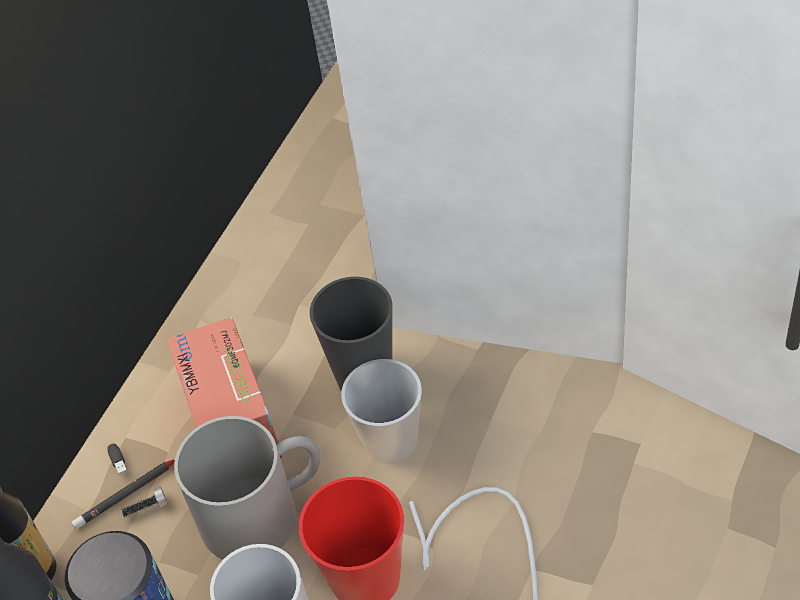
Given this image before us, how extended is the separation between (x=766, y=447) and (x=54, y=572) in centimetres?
66.4

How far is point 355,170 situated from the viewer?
159.0 centimetres

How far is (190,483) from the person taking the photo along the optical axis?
1.29 meters

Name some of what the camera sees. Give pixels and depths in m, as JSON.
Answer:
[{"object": "bolt", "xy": [147, 502], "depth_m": 1.337}, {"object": "pen", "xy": [122, 494], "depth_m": 1.351}]

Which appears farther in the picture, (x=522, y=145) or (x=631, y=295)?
(x=631, y=295)

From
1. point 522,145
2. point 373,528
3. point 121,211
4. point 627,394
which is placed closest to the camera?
point 522,145

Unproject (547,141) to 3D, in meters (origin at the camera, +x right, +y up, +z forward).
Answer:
(0.121, 0.130, 1.179)

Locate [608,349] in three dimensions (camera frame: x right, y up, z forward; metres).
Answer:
(0.201, -0.048, 1.384)

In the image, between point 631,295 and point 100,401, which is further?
point 100,401

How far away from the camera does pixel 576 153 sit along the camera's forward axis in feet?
3.88

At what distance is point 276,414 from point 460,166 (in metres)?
0.33

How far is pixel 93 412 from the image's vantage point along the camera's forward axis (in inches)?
77.38

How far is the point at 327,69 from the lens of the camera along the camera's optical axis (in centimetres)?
260.0

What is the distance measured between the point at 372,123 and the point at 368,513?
339 mm

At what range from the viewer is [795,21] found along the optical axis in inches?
37.69

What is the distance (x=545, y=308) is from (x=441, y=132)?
23.8cm

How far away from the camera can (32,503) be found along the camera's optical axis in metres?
1.88

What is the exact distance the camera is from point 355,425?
130.6 centimetres
